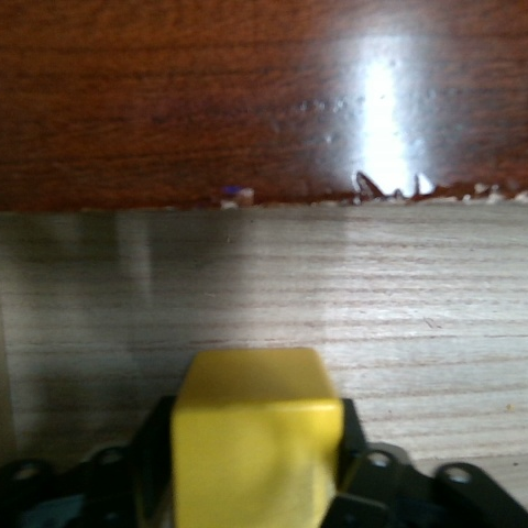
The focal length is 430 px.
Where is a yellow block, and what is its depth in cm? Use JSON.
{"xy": [257, 417], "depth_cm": 12.1}
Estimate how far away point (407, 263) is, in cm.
16.5
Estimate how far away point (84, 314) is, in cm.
15.8
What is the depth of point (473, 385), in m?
0.18
